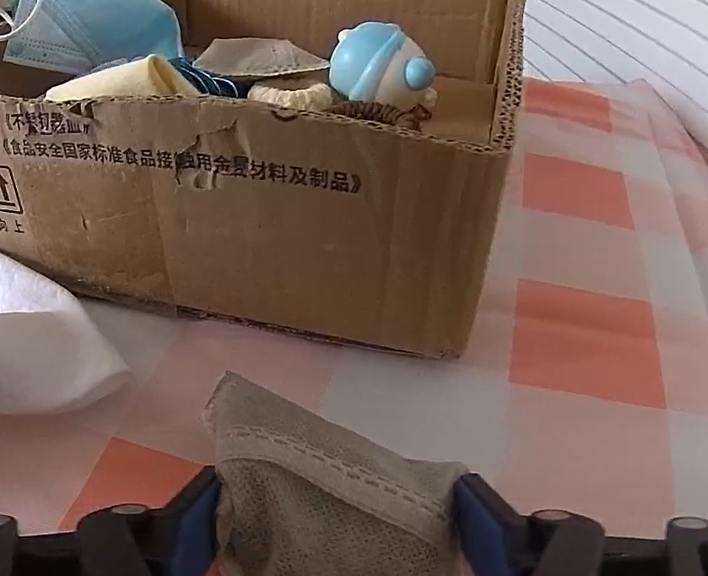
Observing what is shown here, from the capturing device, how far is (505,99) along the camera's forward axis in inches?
7.51

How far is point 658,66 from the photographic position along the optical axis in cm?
45.1

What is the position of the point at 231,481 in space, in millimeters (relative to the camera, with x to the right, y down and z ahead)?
(-26, 42, 130)

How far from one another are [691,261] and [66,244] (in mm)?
264

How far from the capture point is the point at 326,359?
0.206 metres

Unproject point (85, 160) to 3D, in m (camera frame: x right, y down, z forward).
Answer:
(-0.082, -0.040, 0.180)

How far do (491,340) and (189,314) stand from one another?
106 mm

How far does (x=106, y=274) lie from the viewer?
0.685 feet

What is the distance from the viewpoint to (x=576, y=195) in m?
0.298

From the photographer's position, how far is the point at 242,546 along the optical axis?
0.416 ft

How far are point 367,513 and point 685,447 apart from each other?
12.0 cm

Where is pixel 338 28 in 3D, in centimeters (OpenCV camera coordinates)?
(-0.9, -16.7, 38.2)

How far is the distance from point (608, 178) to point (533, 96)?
0.334 ft

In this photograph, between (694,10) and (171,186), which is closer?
(171,186)

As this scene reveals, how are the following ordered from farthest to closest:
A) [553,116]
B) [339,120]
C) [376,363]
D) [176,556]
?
1. [553,116]
2. [376,363]
3. [339,120]
4. [176,556]

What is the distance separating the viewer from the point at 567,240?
26.6 cm

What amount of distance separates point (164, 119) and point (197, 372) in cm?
8.1

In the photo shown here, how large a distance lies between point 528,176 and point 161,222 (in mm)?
192

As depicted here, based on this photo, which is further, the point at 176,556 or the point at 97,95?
the point at 97,95

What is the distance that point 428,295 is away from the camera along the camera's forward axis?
0.184m

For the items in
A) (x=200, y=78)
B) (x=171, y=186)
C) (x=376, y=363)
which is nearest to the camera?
(x=171, y=186)

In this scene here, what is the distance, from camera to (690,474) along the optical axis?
0.172 meters

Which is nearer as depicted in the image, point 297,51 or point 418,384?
point 418,384
